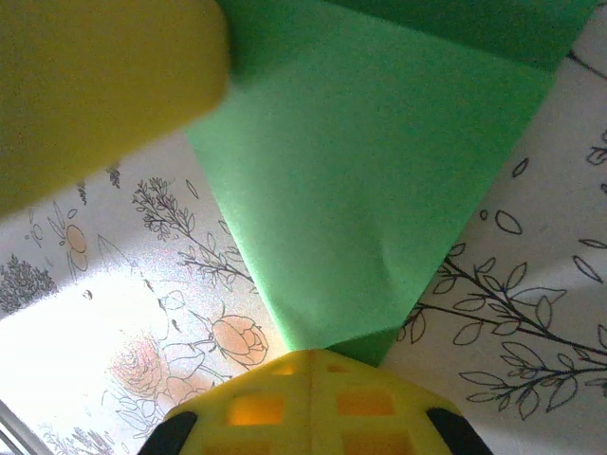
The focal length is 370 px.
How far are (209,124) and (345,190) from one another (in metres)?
0.036

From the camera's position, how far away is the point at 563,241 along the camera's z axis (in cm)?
6.2

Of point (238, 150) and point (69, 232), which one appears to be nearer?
point (238, 150)

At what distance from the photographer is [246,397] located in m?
0.070

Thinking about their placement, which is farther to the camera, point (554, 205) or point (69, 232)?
point (69, 232)

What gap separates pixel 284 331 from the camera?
95mm

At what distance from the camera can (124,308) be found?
12.8 centimetres

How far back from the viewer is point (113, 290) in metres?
0.128

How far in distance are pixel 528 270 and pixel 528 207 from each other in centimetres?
1.2

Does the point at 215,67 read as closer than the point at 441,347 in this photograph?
Yes

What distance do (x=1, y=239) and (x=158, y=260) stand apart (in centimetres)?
9.8

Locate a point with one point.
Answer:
(370,190)

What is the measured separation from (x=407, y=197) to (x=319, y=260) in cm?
2.5

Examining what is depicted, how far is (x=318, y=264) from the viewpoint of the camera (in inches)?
3.31

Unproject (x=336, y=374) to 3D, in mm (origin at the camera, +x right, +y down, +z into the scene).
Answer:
(6, 30, 76)

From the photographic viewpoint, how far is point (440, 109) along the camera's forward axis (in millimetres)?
64

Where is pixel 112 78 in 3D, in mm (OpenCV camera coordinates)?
(-21, -16, 41)

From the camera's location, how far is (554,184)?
6.0 cm
